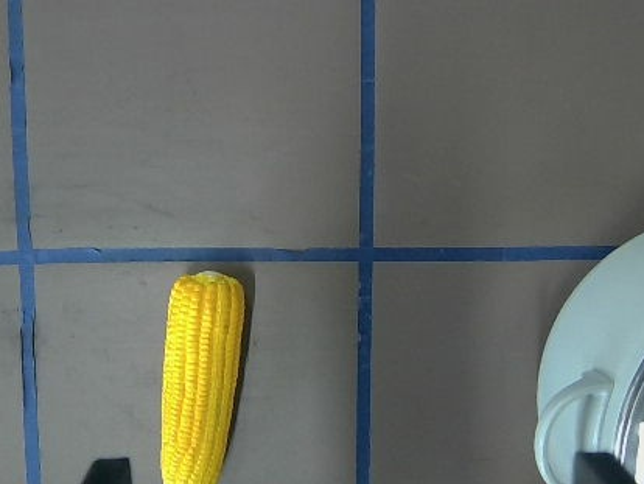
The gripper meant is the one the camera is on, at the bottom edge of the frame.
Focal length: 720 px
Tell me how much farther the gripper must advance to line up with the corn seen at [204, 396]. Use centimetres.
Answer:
around 30.8 centimetres
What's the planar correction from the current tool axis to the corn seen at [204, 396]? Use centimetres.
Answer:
left: 7.0 centimetres, down: 9.6 centimetres
